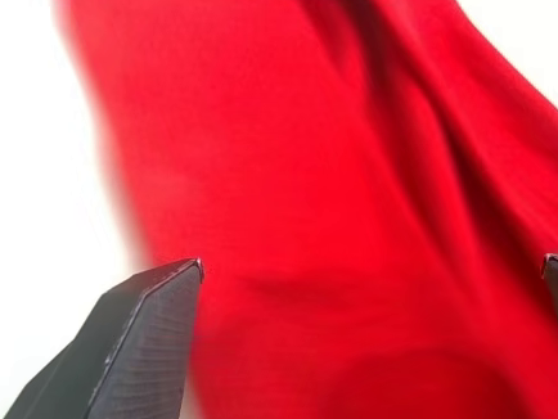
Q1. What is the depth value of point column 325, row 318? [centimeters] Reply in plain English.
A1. Point column 325, row 318 appears at a camera distance of 11.0 cm.

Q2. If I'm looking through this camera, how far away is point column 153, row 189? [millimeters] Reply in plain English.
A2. From the lens, point column 153, row 189 is about 129 mm away.

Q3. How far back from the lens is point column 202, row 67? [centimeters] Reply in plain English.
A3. The distance from the camera to point column 202, row 67 is 15.9 cm.

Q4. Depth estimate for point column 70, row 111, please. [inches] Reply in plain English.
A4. Looking through the camera, point column 70, row 111 is about 5.6 in away.

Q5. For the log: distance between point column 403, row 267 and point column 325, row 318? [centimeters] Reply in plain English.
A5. Point column 403, row 267 and point column 325, row 318 sit about 2.4 cm from each other.

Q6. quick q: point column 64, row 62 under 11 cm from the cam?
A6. no

